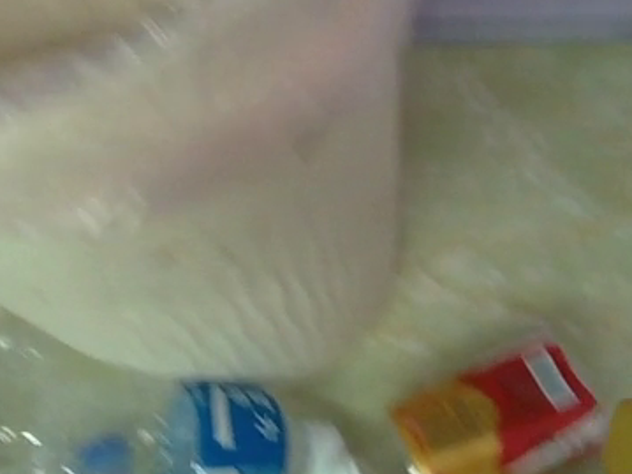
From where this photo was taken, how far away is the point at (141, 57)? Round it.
15 centimetres
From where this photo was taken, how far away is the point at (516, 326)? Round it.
42 centimetres
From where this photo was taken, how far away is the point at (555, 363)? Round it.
34 centimetres
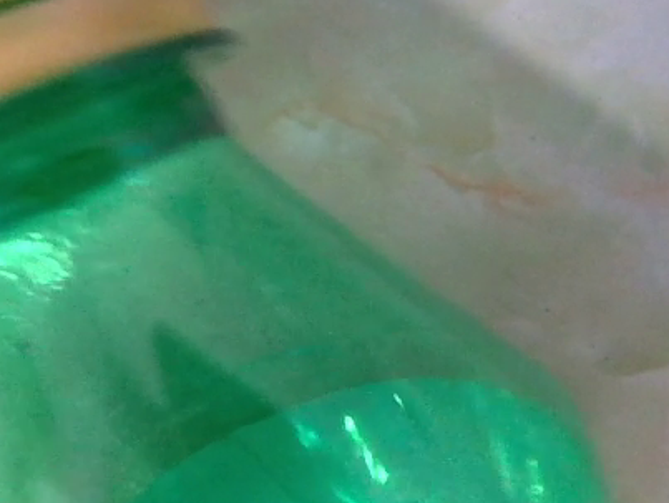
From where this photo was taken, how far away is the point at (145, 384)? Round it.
8 centimetres
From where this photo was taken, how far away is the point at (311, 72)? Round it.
8 centimetres
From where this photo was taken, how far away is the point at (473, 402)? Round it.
9 centimetres
